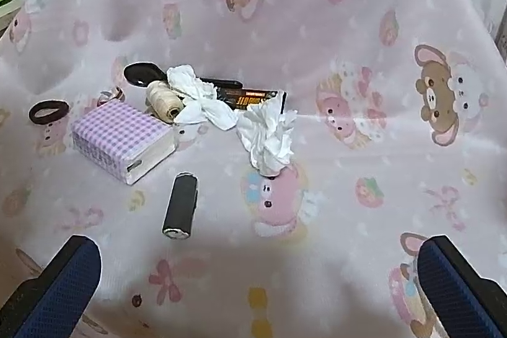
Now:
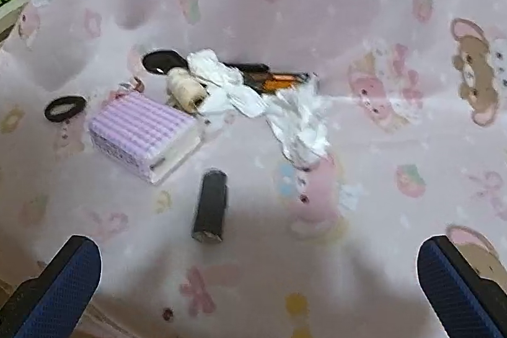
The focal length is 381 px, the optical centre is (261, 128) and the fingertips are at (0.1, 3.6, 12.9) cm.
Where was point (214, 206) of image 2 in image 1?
[184, 206]
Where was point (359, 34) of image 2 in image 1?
[328, 55]
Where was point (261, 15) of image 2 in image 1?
[238, 34]
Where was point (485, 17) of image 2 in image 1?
[448, 44]
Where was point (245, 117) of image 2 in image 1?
[218, 129]
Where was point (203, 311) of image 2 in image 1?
[170, 299]
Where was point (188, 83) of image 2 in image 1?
[166, 95]
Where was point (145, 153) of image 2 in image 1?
[123, 155]
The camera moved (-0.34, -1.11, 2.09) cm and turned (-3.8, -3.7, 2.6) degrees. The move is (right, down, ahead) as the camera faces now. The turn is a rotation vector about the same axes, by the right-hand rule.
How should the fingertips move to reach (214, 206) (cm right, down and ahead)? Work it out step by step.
Same point in image 1: (184, 206)
Lens distortion: small
Without the rotation = (184, 206) rotated by (3.8, 3.7, -2.6) degrees = (213, 182)
Shift in y = 182 - 206 = -24 px
Pixels from centre = 182 - 128 = 54 px
Depth = (focal length · move down - pixels from centre · move ahead) / shift = (381 · (-1.11) - 54 · 2.09) / (-24) = (-422.91 - 112.86) / (-24) = -535.77 / (-24) = 22.3 cm
Right of the camera = (x - centre x) · depth / focal length = (214 - 261) · 22.3 / 381 = -2.8 cm
Down from the camera = (y - centre y) · depth / focal length = (206 - 128) · 22.3 / 381 = 4.6 cm
From the fingertips = (right, down, depth) - fingertips = (-2.8, 4.6, 22.3) - (0.1, 3.6, 12.9) = (-2.9, 1.0, 9.4) cm
Between the fingers? no
